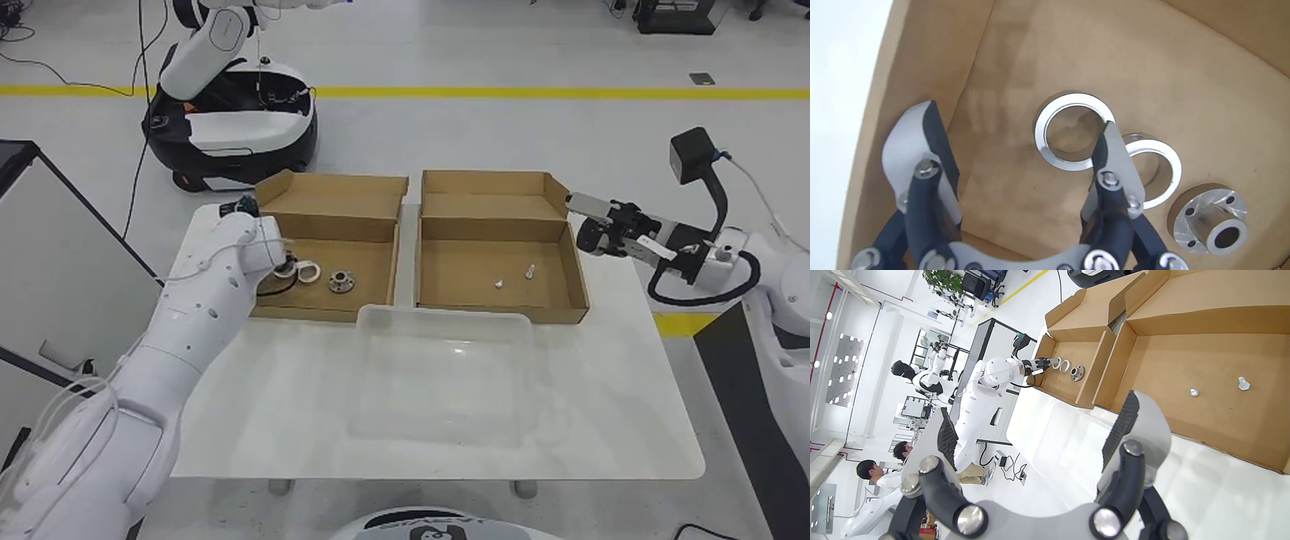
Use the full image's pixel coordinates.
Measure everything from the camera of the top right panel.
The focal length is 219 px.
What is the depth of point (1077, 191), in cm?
15.4
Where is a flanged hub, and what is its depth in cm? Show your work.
Pixel: (1210, 220)
Edge pixels: (1205, 184), (1209, 253)
Size in pixels = √((1209 - 1205)² + (253 - 184)²) = 69 px
True size ≈ 4.5 cm
Depth = focal length · true size / size in pixels = 219 · 4.5 / 69 = 14.3 cm
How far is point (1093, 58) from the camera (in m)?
0.131
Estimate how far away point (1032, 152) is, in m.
0.148
